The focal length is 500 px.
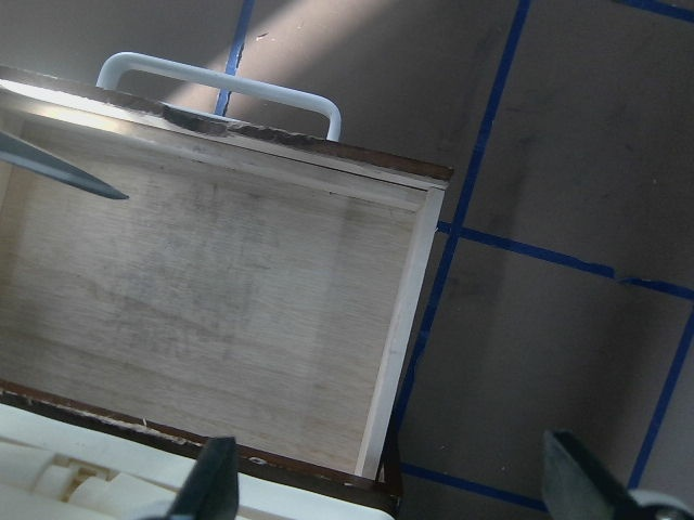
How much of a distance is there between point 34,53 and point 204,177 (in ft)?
0.843

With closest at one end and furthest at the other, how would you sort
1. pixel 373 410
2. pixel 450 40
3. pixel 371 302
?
pixel 373 410 → pixel 371 302 → pixel 450 40

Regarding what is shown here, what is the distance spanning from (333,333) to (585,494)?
251 millimetres

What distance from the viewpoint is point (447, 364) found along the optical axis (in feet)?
1.575

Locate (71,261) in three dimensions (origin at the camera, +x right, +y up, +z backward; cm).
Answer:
(-20.1, 0.0, -36.5)

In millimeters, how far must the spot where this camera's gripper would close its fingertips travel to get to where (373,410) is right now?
173

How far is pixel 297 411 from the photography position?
36.1cm

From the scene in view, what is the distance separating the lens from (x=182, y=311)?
14.31 inches

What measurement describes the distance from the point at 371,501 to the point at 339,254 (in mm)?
163

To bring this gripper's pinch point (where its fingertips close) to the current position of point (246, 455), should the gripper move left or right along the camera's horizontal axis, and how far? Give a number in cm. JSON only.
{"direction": "left", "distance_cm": 6.9}

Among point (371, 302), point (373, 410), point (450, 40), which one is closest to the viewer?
point (373, 410)

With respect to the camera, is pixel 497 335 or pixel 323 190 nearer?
pixel 323 190

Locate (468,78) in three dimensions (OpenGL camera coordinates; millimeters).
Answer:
(109, 166, -454)

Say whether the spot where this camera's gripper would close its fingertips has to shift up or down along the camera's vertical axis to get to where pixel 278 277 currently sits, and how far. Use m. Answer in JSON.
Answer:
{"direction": "up", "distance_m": 0.046}

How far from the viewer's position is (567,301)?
46.9cm

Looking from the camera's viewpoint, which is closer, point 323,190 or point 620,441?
point 323,190

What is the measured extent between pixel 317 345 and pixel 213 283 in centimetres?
8.7

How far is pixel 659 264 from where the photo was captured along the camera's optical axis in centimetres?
46.1

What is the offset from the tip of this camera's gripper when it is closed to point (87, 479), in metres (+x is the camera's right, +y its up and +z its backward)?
(-0.140, -0.049, -0.085)

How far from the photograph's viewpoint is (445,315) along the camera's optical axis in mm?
476

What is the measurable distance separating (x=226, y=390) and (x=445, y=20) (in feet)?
1.201

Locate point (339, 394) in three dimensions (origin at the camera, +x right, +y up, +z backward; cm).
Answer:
(-0.6, -9.5, -36.0)

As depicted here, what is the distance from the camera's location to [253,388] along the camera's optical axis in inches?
14.22

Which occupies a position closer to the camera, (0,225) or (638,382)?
(0,225)

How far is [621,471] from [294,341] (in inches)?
14.00

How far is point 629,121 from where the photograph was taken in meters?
0.450

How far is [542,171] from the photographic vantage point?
0.459m
